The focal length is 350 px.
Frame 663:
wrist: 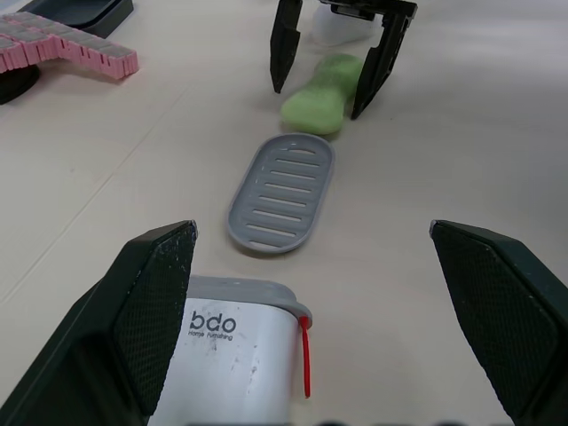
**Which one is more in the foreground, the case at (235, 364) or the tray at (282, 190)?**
case

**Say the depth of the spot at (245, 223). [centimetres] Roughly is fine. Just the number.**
22

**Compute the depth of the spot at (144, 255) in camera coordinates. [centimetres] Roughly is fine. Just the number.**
7

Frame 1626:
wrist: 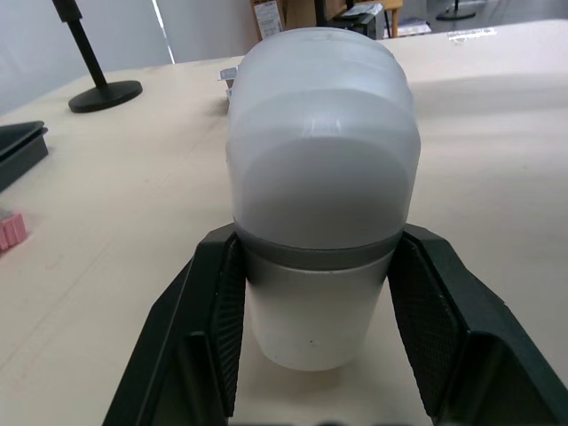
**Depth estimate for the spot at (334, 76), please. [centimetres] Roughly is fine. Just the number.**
7

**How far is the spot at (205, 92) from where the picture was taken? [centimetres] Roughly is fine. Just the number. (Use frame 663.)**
32

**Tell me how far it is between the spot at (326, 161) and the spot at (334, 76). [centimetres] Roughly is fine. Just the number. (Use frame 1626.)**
2

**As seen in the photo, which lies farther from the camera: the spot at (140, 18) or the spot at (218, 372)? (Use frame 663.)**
spot at (140, 18)

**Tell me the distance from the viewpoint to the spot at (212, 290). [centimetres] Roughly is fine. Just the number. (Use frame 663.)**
15

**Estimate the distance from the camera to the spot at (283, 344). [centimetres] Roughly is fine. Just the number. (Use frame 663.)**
14

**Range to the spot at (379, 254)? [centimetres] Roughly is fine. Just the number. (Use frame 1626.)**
8

